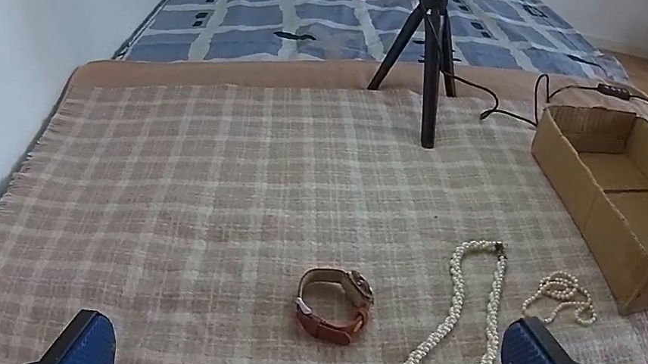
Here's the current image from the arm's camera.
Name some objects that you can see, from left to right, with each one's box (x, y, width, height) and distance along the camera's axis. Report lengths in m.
brown leather watch: [295, 268, 78, 77]; 0.348 m
white pearl necklace: [522, 272, 75, 53]; 0.361 m

